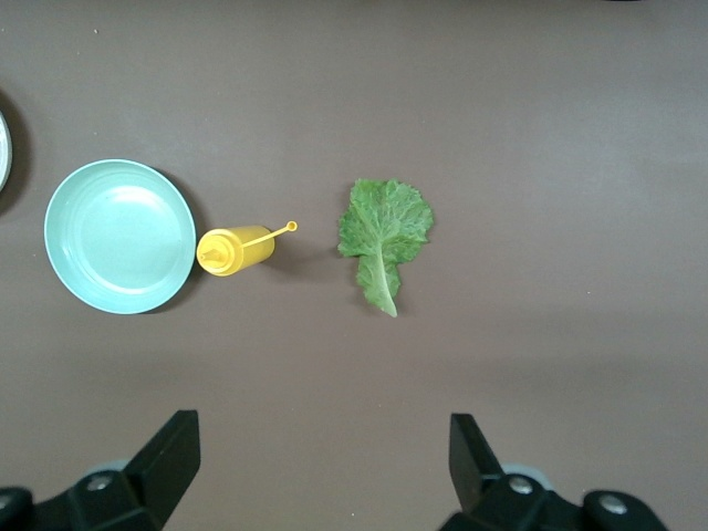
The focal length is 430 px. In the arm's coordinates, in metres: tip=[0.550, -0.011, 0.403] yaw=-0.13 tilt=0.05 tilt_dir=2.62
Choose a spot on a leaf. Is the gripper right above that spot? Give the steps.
Leaf: pixel (384, 228)
Spot straight below the gripper: (358, 284)
Error right in the picture ~ 0.033 m
Error up in the picture ~ 0.071 m
Picture right, in the arm's axes = (cos(yaw), sin(yaw)) = (cos(-0.13), sin(-0.13)) = (0.992, -0.130)
Picture up, in the arm's axes = (-sin(yaw), cos(yaw)) = (0.130, 0.992)
Move = error right * picture right + error up * picture up = 0.033 * (0.992, -0.130) + 0.071 * (0.130, 0.992) = (0.042, 0.066) m
New position = tip + move = (0.550, -0.011) + (0.042, 0.066) = (0.592, 0.055) m
Length of the move = sqrt(0.042**2 + 0.066**2) = 0.078 m
Lined up (within 0.02 m)? 0.078 >= 0.02, so no
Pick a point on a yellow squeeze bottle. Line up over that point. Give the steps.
Yellow squeeze bottle: pixel (235, 249)
Spot straight below the gripper: (358, 284)
Error right in the picture ~ -0.116 m
Error up in the picture ~ 0.054 m
Picture right, in the arm's axes = (cos(yaw), sin(yaw)) = (cos(-0.13), sin(-0.13)) = (0.992, -0.130)
Picture up, in the arm's axes = (-sin(yaw), cos(yaw)) = (0.130, 0.992)
Move = error right * picture right + error up * picture up = -0.116 * (0.992, -0.130) + 0.054 * (0.130, 0.992) = (-0.108, 0.069) m
New position = tip + move = (0.550, -0.011) + (-0.108, 0.069) = (0.442, 0.058) m
Length of the move = sqrt((-0.108)**2 + 0.069**2) = 0.128 m
Lined up before moving (within 0.02 m)? 0.128 >= 0.02, so no
